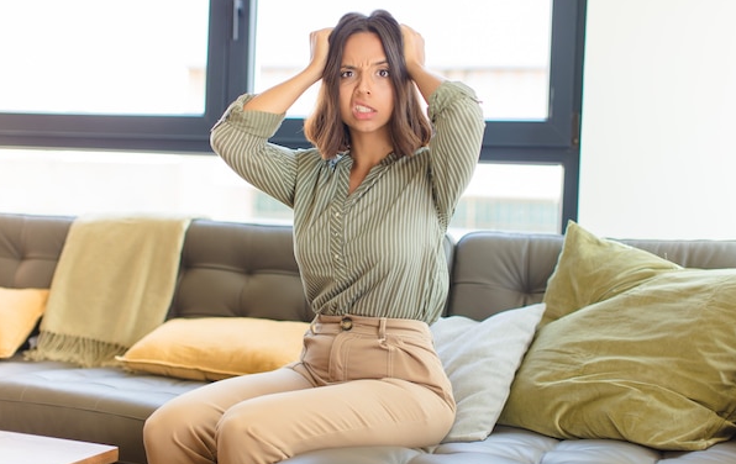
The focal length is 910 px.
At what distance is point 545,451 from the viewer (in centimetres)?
178

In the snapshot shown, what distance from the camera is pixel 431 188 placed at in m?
1.86

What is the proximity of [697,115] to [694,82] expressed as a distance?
0.32 ft

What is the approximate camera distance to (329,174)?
195cm

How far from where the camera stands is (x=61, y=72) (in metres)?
3.54

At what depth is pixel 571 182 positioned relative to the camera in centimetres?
280

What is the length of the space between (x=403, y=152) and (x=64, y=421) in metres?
1.06

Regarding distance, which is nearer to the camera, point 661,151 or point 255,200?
point 661,151

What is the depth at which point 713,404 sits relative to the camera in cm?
176

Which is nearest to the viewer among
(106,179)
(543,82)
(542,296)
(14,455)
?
(14,455)

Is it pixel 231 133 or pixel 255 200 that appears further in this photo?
pixel 255 200

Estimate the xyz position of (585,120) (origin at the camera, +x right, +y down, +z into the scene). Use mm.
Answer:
(660, -338, 2754)

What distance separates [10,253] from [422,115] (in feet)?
5.72

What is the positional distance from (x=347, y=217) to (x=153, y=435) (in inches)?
22.0

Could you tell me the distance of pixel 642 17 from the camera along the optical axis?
106 inches

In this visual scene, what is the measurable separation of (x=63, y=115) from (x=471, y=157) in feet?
6.91

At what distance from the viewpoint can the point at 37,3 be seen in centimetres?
358

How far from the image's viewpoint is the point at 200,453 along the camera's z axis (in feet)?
5.52

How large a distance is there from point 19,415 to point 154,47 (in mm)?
1649

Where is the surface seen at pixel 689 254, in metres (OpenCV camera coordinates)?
(0.79, 0.06, 2.23)

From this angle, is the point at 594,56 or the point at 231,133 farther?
the point at 594,56

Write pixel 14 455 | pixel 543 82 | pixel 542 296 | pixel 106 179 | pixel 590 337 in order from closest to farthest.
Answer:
pixel 14 455 → pixel 590 337 → pixel 542 296 → pixel 543 82 → pixel 106 179

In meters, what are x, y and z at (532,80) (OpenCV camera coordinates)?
(0.53, -0.49, 2.92)
